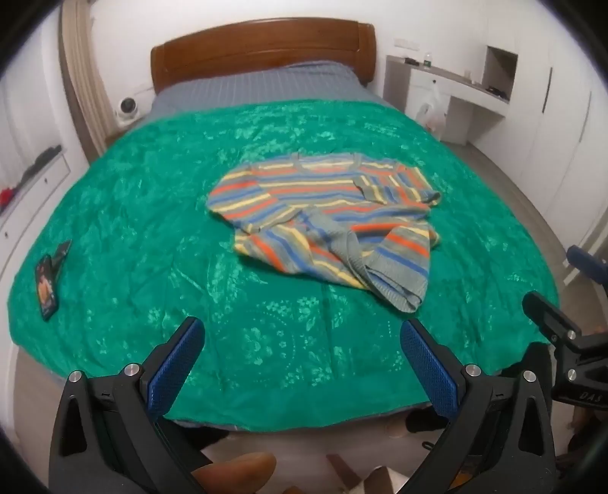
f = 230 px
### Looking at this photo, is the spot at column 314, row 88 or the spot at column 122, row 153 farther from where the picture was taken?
The spot at column 314, row 88.

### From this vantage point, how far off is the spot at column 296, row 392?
220 mm.

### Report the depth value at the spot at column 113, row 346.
221 mm.

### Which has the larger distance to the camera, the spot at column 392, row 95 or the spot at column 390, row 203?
The spot at column 392, row 95.

